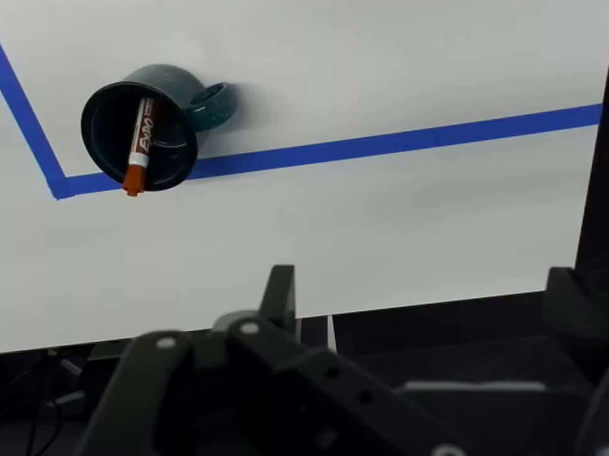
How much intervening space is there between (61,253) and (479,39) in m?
0.56

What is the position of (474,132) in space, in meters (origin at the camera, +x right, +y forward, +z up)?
(0.191, 0.512, 0.107)

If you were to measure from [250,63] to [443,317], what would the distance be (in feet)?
4.58

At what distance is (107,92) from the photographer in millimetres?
411

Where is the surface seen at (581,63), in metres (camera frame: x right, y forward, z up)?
(0.286, 0.468, 0.171)

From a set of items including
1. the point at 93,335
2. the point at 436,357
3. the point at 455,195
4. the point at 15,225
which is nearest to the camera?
the point at 455,195

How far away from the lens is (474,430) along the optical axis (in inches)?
3.22

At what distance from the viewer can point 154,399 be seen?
0.298 ft

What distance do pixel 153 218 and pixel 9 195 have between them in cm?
16.7

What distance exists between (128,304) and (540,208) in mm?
563

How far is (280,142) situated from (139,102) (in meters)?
0.15

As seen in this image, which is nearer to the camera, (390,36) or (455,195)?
(390,36)

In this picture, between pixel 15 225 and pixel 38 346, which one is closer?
pixel 15 225

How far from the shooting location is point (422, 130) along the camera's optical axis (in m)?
0.51

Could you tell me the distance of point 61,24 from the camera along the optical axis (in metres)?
0.47

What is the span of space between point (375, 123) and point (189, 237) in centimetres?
27.3

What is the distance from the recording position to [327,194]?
1.839 feet

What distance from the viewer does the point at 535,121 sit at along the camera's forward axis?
503mm

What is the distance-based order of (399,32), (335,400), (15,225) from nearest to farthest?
(335,400) < (399,32) < (15,225)

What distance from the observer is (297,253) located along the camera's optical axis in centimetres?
60.8

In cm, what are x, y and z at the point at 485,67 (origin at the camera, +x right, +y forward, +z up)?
(18.8, 47.3, 16.7)

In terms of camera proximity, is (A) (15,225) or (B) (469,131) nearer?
(B) (469,131)

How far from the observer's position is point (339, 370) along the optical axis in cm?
9.2
